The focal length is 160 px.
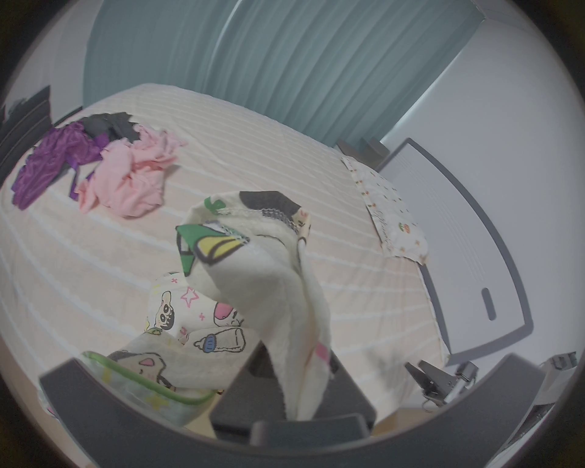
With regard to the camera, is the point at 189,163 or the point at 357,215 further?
the point at 357,215

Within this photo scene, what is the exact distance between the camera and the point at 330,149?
104.5cm

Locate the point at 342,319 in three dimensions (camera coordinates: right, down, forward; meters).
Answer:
(0.117, 0.197, 0.328)

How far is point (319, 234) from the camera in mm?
450

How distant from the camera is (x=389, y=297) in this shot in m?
0.448

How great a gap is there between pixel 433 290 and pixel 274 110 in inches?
65.47

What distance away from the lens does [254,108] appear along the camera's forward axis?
108.1 cm

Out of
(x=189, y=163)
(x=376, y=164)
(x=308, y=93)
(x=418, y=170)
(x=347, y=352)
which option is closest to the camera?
(x=347, y=352)

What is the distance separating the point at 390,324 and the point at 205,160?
73.6 cm

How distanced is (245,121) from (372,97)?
1.130 meters

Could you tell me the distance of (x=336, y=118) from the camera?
117.2cm

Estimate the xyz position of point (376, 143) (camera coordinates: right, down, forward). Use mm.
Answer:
(809, -870, 1267)

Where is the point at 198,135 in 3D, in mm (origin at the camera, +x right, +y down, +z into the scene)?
(-332, -354, 461)

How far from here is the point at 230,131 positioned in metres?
0.574

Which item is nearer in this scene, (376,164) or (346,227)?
(346,227)

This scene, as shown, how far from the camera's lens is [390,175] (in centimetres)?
108.7

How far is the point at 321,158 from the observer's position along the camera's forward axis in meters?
0.836

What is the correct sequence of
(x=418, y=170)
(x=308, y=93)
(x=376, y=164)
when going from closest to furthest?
(x=418, y=170), (x=308, y=93), (x=376, y=164)

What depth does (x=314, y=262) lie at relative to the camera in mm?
383

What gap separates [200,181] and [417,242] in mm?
894

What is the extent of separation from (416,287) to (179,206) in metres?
0.911

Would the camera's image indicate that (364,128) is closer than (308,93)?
No

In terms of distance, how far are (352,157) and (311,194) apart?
34.58 inches
